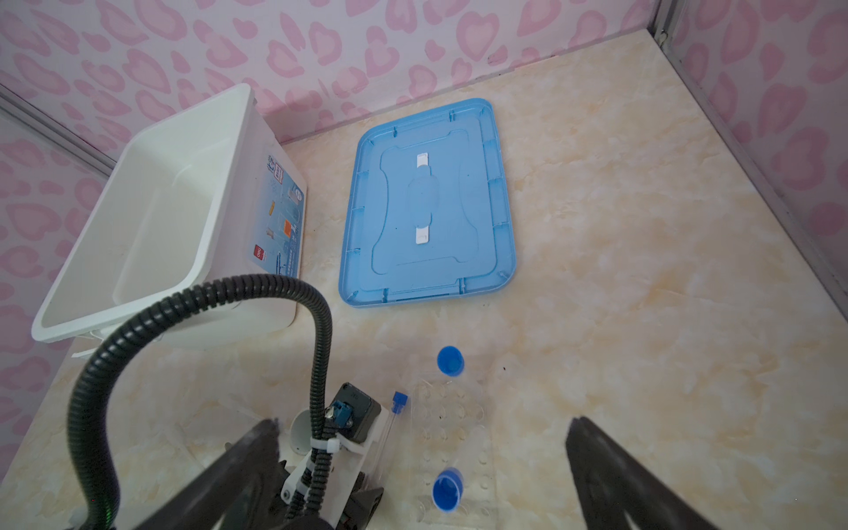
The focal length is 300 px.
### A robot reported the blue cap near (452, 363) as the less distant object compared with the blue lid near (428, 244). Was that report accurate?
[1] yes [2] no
1

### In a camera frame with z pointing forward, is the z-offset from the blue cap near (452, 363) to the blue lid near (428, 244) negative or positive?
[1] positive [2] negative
1

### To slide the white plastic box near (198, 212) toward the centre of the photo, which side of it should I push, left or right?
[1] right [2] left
2

